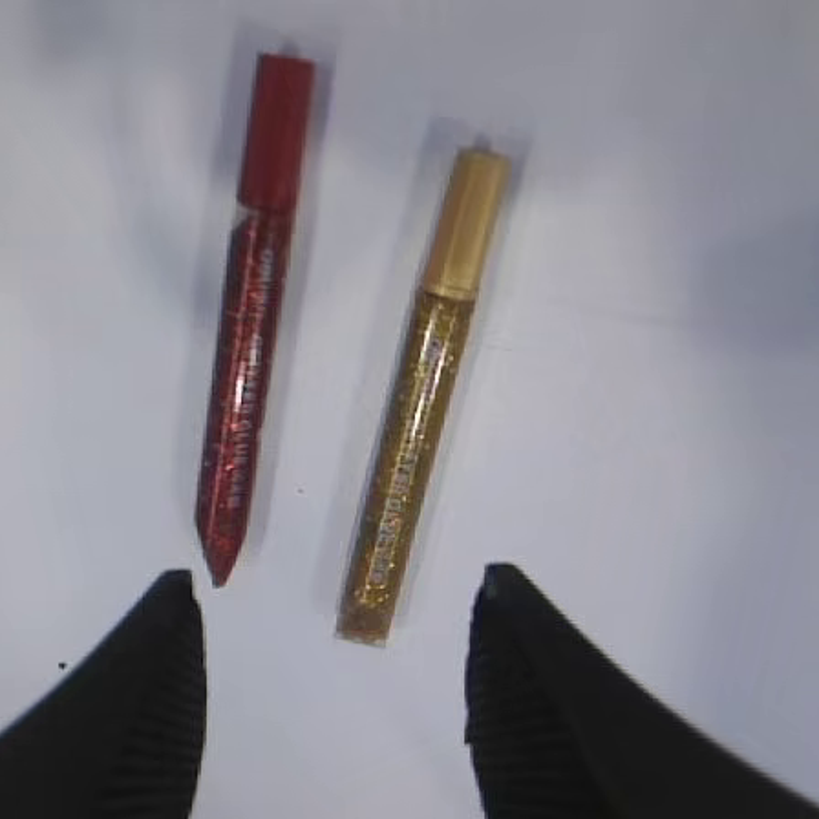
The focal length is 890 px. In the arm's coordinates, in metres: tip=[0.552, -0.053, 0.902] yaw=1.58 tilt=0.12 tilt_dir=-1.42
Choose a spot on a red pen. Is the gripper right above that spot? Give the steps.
Red pen: at (247, 426)
Spot straight below the gripper: (377, 320)
Gap right in the image ≈ -0.030 m
Gap up in the image ≈ -0.025 m
Image right, in the arm's axes = (cos(yaw), sin(yaw)) = (cos(1.58), sin(1.58)) = (-0.009, 1.000)
Image up, in the arm's axes = (-sin(yaw), cos(yaw)) = (-1.000, -0.009)
Move = gap right × image right + gap up × image up = -0.030 × (-0.009, 1.000) + (-0.025) × (-1.000, -0.009) = (0.025, -0.030) m
Goal = tip + move = (0.552, -0.053) + (0.025, -0.030) = (0.577, -0.083) m
Length of the move = √(0.025² + (-0.030)²) = 0.039 m
Lined up (within 0.02 m)? 0.039 ≥ 0.02, so no
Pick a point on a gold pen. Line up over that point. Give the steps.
Gold pen: at (423, 401)
Spot straight below the gripper: (377, 320)
Gap right in the image ≈ 0.013 m
Gap up in the image ≈ -0.015 m
Image right, in the arm's axes = (cos(yaw), sin(yaw)) = (cos(1.58), sin(1.58)) = (-0.009, 1.000)
Image up, in the arm's axes = (-sin(yaw), cos(yaw)) = (-1.000, -0.009)
Move = gap right × image right + gap up × image up = 0.013 × (-0.009, 1.000) + (-0.015) × (-1.000, -0.009) = (0.015, 0.013) m
Goal = tip + move = (0.552, -0.053) + (0.015, 0.013) = (0.567, -0.040) m
Length of the move = √(0.015² + 0.013²) = 0.01985 m
Lined up already (within 0.02 m)? 0.01985 < 0.02, so yes
